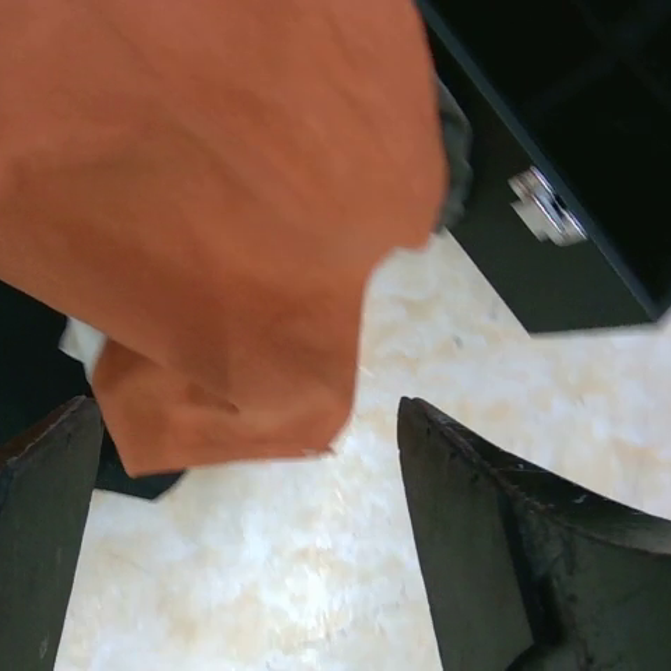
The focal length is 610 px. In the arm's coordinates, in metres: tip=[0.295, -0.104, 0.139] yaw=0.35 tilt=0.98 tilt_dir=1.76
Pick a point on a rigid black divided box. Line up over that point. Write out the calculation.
Rigid black divided box: at (646, 104)
Spot straight below the gripper: (197, 406)
Offset right in the image ≈ 0.196 m
Offset up in the image ≈ 0.133 m
Image right, in the arm's axes = (cos(yaw), sin(yaw)) = (cos(0.35), sin(0.35)) = (0.939, 0.343)
Image up, in the arm's axes = (-sin(yaw), cos(yaw)) = (-0.343, 0.939)
Move = offset right × image right + offset up × image up = 0.196 × (0.939, 0.343) + 0.133 × (-0.343, 0.939) = (0.138, 0.192) m
Goal = tip + move = (0.295, -0.104) + (0.138, 0.192) = (0.433, 0.088) m
Distance to move = √(0.138² + 0.192²) = 0.236 m
Lined up before the move (within 0.02 m)? 0.236 ≥ 0.02, so no
